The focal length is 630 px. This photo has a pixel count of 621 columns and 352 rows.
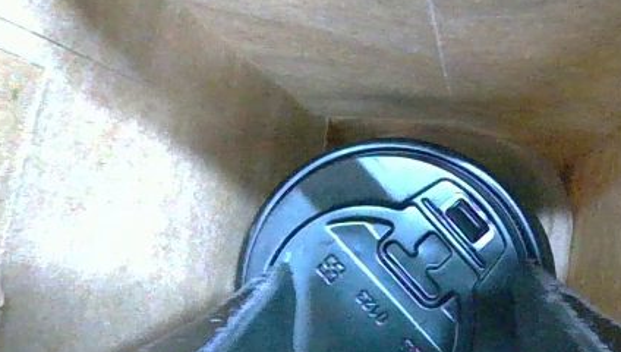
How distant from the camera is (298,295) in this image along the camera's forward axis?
6.44 inches

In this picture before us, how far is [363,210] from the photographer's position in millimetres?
160

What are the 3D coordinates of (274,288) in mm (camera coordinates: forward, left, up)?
(129, 7, -23)

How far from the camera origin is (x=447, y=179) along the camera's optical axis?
15.5 cm

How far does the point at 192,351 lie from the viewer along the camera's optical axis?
9.5 cm

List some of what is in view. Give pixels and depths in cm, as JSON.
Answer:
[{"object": "takeout coffee", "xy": [407, 244], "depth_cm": 15.7}]

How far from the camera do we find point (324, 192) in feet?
0.536

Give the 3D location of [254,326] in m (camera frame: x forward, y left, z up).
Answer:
(0.109, 0.009, -0.026)

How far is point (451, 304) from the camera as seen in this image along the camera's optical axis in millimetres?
155

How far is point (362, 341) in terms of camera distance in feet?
0.526

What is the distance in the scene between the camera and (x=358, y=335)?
0.527 feet

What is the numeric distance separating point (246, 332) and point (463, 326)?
7.0 cm

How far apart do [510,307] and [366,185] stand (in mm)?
47
